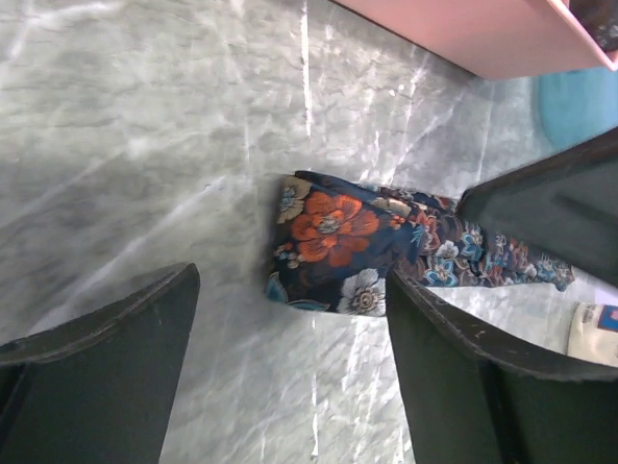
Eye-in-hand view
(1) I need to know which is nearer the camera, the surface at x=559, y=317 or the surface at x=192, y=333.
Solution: The surface at x=192, y=333 is nearer the lens.
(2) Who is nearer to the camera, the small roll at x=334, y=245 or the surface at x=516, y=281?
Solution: The small roll at x=334, y=245 is the nearer one.
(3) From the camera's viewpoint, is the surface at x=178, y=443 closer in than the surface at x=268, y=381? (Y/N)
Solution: Y.
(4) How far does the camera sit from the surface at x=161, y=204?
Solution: About 14.7cm from the camera.
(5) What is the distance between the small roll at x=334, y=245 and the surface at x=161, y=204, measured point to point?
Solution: 6.6cm
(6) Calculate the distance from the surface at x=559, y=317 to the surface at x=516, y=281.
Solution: Estimated: 17.8cm.
